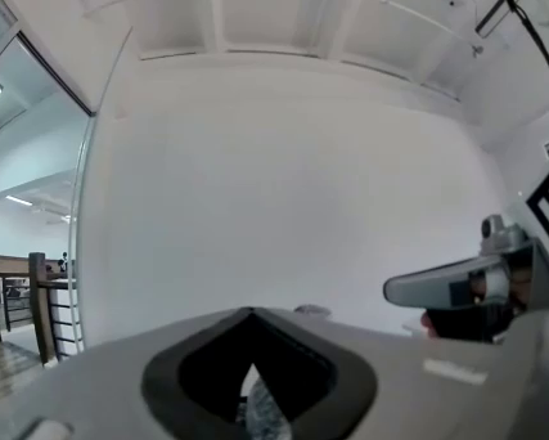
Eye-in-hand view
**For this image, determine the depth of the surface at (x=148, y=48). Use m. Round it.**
1.5 m

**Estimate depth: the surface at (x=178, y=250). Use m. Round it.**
1.1 m

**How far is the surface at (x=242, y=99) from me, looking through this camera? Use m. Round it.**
1.5 m

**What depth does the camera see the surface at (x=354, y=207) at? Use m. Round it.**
1.4 m

